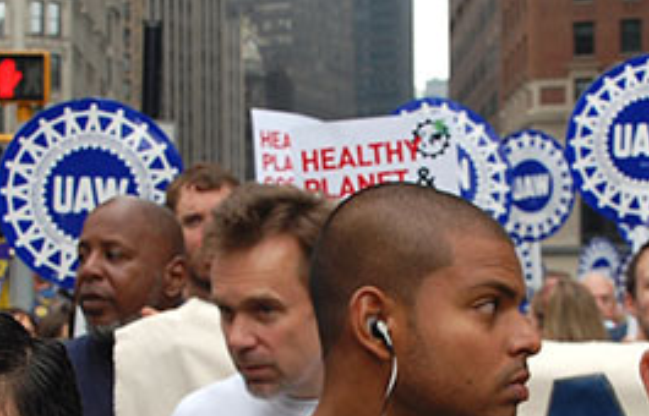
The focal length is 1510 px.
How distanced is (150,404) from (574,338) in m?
3.58

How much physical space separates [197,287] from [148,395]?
74 cm

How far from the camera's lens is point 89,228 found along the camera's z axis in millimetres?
5481

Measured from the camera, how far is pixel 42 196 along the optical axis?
8272 mm

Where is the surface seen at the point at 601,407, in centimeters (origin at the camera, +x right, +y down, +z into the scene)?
(107, 77, 580)

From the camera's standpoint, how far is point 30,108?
14.2m

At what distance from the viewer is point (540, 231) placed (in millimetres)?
15379

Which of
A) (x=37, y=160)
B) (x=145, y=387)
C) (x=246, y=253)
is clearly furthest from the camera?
(x=37, y=160)

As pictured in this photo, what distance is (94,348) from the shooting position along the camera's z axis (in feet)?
15.5

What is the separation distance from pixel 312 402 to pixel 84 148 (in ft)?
15.9

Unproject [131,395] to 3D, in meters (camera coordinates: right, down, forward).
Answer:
(-0.62, 0.60, 4.80)

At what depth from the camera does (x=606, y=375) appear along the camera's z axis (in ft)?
19.1

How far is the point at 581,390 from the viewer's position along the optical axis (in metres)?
5.82

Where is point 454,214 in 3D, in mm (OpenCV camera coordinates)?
(244, 12, 2842)

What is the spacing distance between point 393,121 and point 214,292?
3.18 meters

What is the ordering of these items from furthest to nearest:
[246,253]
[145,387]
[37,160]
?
1. [37,160]
2. [145,387]
3. [246,253]

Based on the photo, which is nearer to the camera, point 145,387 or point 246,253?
point 246,253

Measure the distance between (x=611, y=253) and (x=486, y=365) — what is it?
18.5 metres

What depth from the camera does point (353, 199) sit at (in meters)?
2.96

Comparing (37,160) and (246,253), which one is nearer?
(246,253)

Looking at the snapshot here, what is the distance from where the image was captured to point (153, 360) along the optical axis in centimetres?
486

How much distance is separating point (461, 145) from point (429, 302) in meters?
6.54
